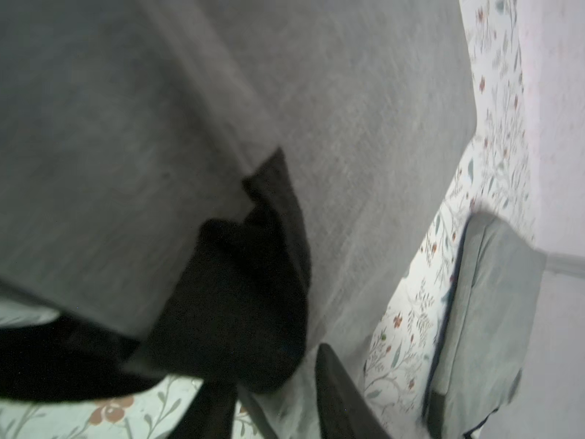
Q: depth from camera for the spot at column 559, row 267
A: 690 mm
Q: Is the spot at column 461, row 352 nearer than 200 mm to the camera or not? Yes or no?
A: no
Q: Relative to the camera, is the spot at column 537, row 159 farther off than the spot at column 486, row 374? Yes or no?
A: yes
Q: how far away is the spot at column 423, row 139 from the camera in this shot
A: 188 mm
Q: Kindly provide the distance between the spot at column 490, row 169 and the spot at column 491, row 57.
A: 142 mm
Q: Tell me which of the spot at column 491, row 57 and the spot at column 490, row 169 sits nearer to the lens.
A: the spot at column 491, row 57
